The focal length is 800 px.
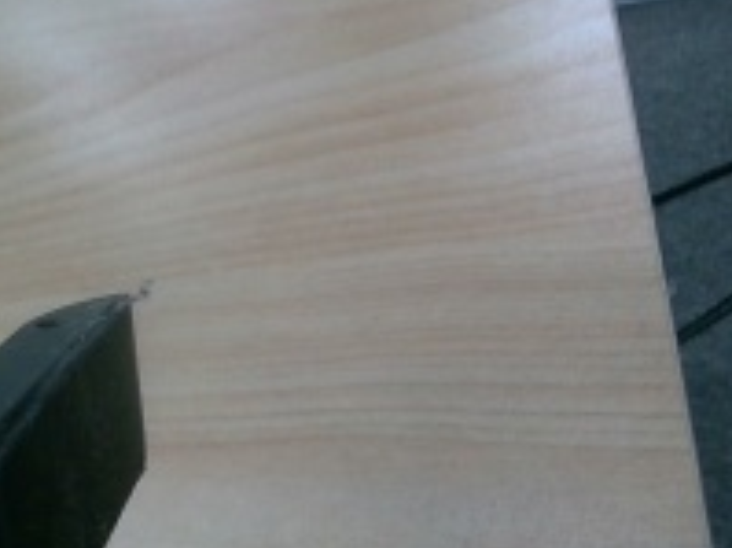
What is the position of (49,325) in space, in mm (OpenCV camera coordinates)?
(-35, 6, 90)

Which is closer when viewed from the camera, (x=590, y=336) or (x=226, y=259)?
(x=590, y=336)

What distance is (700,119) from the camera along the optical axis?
1.110 metres

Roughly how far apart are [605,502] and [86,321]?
7.8cm

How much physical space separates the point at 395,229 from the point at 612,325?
0.049 metres

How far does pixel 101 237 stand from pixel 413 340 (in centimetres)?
8.3

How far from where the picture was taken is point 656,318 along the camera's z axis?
0.440 feet

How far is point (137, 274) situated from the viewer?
17.5 centimetres

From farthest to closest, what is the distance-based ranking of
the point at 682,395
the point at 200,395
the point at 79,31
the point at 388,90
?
the point at 79,31
the point at 388,90
the point at 200,395
the point at 682,395

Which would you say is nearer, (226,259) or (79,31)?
(226,259)

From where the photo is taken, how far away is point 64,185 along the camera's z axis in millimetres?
202

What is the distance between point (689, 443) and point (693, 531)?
0.046 ft

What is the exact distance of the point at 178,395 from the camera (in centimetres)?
15.2

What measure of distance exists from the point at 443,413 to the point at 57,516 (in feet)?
0.236

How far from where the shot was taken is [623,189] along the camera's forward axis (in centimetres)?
15.3

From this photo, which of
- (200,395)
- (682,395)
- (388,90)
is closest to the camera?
(682,395)

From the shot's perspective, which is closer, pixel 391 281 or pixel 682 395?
pixel 682 395

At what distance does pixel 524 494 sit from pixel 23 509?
7.6 centimetres

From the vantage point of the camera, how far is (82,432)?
8.3 centimetres

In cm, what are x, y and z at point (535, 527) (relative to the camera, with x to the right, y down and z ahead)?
(2.5, 3.8, 11.8)

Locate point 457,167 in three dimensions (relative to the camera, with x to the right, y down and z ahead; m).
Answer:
(0.020, -0.022, 0.170)

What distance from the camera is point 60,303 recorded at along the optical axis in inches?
6.92

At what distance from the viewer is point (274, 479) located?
5.33 inches
